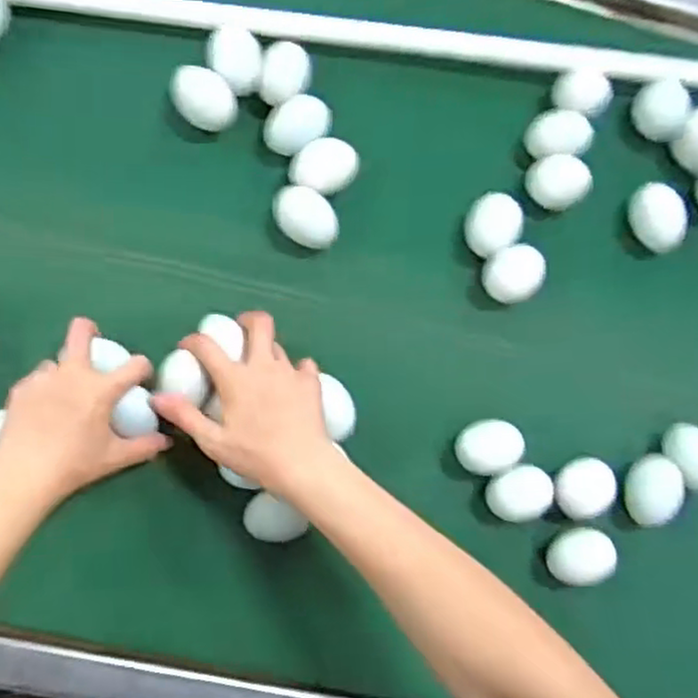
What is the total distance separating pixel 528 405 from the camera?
69.3cm

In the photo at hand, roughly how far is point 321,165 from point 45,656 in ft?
1.524

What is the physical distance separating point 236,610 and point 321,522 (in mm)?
135

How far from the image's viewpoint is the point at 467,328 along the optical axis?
2.270ft

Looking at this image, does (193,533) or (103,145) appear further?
(103,145)

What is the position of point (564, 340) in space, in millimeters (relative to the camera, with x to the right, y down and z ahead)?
(200, -5, 713)

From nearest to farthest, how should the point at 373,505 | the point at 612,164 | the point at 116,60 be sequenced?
the point at 373,505, the point at 116,60, the point at 612,164

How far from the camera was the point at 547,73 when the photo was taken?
0.725 meters

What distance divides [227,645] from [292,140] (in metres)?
0.429

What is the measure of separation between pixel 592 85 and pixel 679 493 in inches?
15.07

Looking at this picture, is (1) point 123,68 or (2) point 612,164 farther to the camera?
(2) point 612,164

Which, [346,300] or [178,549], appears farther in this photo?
[346,300]

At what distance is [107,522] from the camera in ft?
1.830

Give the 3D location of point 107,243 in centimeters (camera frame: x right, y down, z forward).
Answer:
(-23.5, -10.2, 67.3)

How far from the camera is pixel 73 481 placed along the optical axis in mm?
472

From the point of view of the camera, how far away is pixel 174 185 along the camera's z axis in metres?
0.666

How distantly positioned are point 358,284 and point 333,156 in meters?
0.118

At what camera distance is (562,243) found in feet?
2.355

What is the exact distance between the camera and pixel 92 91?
2.106ft

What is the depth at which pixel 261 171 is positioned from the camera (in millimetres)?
661

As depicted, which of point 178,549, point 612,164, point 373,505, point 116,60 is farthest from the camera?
point 612,164

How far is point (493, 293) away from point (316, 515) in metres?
0.283

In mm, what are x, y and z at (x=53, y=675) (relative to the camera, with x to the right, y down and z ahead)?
(-227, 251, 504)
